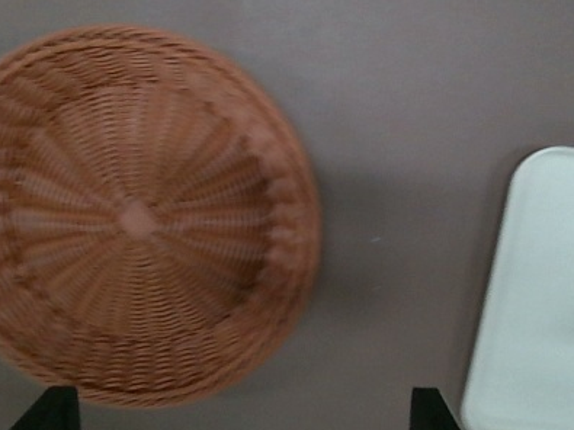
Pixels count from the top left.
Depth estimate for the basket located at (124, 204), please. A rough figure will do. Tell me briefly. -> It's about 18in away.
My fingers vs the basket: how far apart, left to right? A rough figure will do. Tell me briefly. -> 5in left to line up with the basket.
